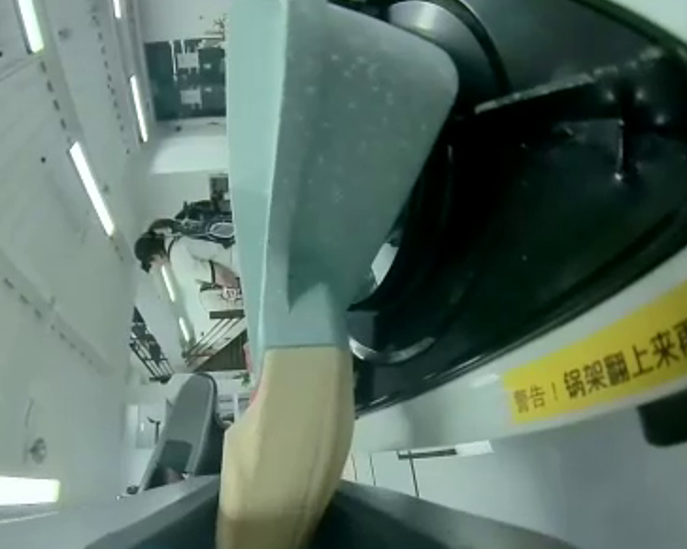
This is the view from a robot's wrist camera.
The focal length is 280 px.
### Which of the surface at (63, 283) and the surface at (29, 195) is at the front, depth-wise?
The surface at (29, 195) is nearer.

### closest to cam between the surface at (34, 189) and the surface at (57, 242)?
The surface at (34, 189) is closest.

### Which of these two is further from the camera: the surface at (36, 229), the surface at (89, 217)?
The surface at (89, 217) is the more distant one.

### Could you estimate how far the surface at (55, 140) is from the camera?
7.5ft or so.

### Using depth, how far is the surface at (57, 242) from the surface at (55, 140)?
Approximately 4.3ft.

